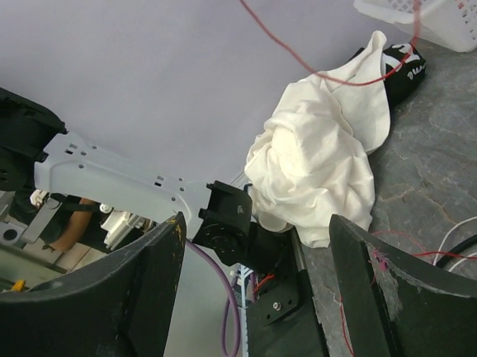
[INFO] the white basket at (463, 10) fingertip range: 15.5 inches
